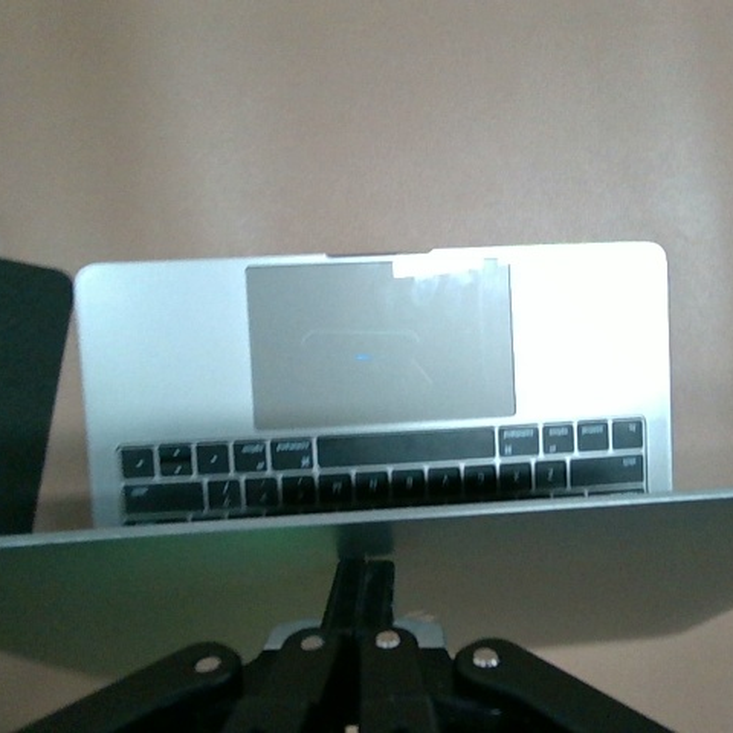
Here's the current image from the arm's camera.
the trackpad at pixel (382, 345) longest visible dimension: 134 mm
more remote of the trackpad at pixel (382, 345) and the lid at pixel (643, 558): The trackpad
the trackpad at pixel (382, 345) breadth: 83 mm
